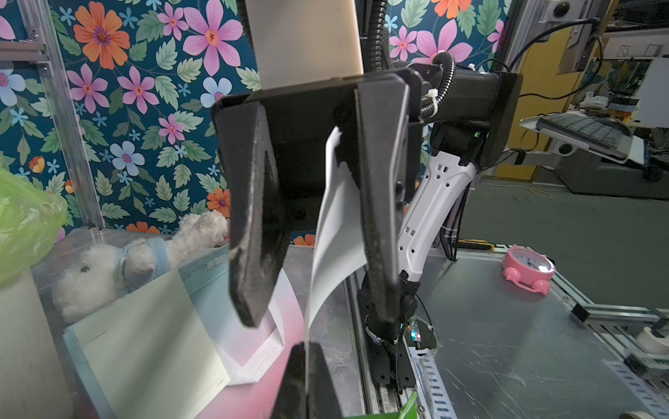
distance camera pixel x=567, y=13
Looking through the camera, pixel x=567, y=13 is about 0.573 meters away.

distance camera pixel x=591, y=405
Looking through the camera, pixel x=591, y=405 is about 0.494 meters away.

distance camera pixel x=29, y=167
Looking through the camera, pixel x=29, y=167 is about 0.541 meters away.

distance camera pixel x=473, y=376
Looking through the camera, pixel x=473, y=376 is about 0.501 meters away.

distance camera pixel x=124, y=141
Looking through the camera, pixel x=124, y=141 is about 0.654 meters away.

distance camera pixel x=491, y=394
Looking through the camera, pixel x=491, y=394 is about 0.479 meters away.

